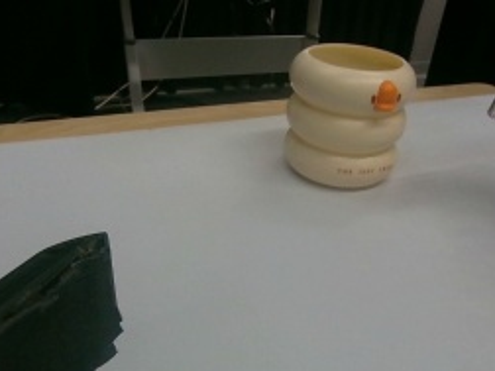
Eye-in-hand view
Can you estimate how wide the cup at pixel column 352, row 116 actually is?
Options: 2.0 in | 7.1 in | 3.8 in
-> 3.8 in
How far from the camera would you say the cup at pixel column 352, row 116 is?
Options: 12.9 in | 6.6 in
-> 12.9 in
